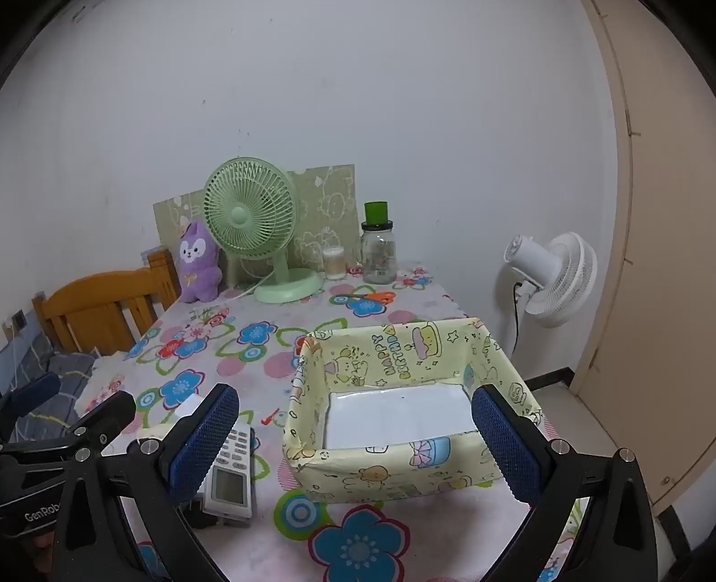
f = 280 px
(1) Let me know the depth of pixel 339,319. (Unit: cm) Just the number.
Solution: 51.3
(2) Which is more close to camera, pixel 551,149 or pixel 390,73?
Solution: pixel 390,73
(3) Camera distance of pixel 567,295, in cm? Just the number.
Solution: 54.7
